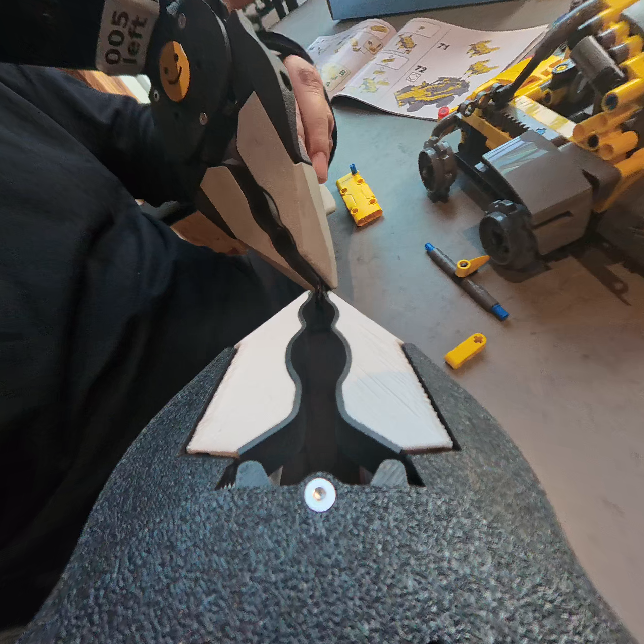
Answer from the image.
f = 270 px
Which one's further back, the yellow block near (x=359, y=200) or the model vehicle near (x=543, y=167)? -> the yellow block
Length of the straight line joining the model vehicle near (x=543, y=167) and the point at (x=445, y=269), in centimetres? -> around 6.9 cm
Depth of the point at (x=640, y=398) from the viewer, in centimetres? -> around 11.9 cm
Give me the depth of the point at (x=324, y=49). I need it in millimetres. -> around 400 mm
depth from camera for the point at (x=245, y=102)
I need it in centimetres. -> around 13.5 cm
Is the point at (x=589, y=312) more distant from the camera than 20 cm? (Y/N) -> N
